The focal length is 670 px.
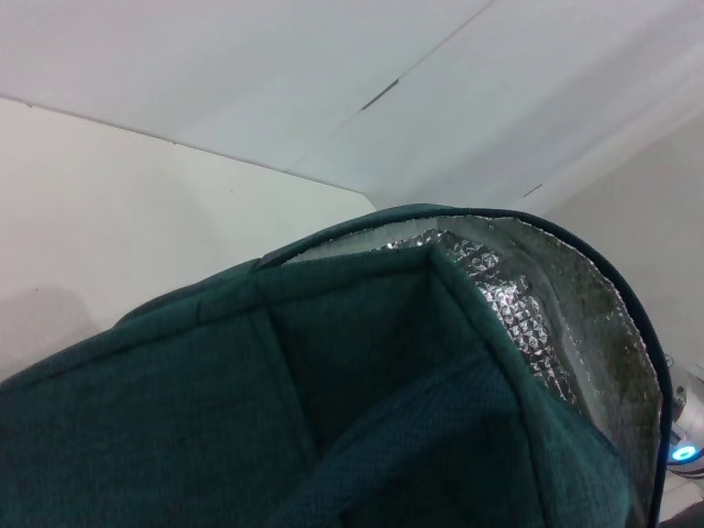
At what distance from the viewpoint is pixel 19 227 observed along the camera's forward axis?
13.91 inches

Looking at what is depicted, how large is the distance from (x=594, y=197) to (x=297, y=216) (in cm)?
111.2

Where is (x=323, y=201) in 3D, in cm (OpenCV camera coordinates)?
(-2.4, -7.2, 73.7)

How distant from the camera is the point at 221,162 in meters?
0.585

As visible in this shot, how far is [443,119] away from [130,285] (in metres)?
0.473

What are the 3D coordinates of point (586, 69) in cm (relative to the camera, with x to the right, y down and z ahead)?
(30.5, -25.0, 85.4)

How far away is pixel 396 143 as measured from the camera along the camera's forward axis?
0.761 metres

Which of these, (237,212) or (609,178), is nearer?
(237,212)

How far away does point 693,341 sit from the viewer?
1.513 meters

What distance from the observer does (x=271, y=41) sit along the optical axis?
0.477m

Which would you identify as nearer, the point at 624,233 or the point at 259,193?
the point at 259,193

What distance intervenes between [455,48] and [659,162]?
1.092 m

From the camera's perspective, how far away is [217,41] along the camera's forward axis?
44.8 cm

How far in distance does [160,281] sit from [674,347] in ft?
4.620

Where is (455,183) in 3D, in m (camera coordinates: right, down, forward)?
(0.167, -0.127, 1.009)

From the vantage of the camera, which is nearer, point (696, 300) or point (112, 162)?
point (112, 162)

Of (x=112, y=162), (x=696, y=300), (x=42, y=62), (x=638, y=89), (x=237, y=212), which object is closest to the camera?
(x=42, y=62)

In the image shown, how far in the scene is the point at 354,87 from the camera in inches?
23.50

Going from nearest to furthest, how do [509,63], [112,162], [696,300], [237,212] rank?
[112,162]
[237,212]
[509,63]
[696,300]

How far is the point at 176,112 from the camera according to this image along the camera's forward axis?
49.8cm

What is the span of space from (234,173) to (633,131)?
3.206 feet

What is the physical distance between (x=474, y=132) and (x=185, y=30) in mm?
504

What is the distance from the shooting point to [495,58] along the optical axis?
68.9 cm
